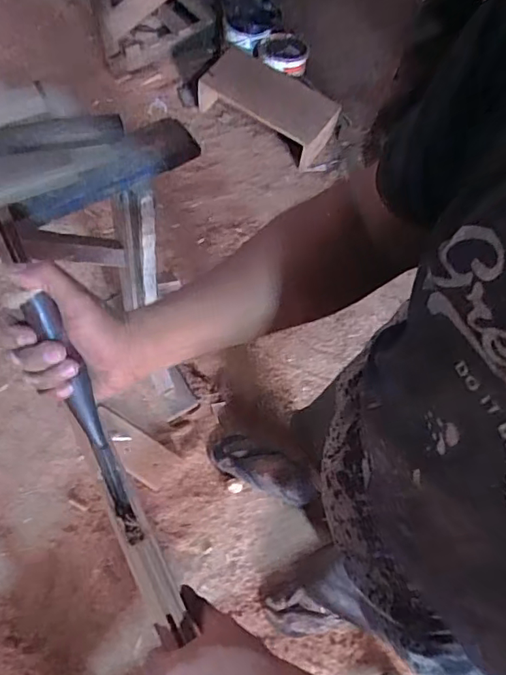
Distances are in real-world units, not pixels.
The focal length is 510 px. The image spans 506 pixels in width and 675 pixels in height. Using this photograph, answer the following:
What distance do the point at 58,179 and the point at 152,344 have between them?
28.5 cm

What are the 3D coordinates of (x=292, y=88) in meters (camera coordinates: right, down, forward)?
(0.129, -0.847, 1.718)

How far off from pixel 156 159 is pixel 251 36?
1.162 meters

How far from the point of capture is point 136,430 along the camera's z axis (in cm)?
134.3

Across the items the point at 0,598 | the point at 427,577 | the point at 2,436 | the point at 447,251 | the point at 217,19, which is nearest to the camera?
the point at 447,251

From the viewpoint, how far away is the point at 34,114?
620 millimetres

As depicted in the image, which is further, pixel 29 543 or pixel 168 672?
pixel 29 543

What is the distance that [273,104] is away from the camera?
1.746m

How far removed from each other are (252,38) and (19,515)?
1.618 metres

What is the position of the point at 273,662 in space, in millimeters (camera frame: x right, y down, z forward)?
(14, 253, 416)

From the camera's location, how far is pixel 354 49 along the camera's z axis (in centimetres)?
157.0

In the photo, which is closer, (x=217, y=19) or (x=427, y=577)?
(x=427, y=577)

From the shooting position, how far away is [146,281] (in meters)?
1.011

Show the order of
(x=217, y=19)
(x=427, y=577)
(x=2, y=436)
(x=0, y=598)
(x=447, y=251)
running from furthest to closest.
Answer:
1. (x=217, y=19)
2. (x=2, y=436)
3. (x=0, y=598)
4. (x=427, y=577)
5. (x=447, y=251)

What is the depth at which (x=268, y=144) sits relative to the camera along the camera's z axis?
1.769 metres

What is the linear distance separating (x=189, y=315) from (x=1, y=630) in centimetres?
111.0

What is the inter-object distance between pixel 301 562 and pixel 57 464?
0.657 metres

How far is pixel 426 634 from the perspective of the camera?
19.16 inches

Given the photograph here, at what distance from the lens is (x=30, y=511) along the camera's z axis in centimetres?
126.9

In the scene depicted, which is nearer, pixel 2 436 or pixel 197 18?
pixel 2 436

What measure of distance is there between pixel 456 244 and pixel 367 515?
0.320 metres

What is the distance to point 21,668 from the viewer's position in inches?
44.93

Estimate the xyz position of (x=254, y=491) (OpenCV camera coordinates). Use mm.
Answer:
(-1, 393, 1347)
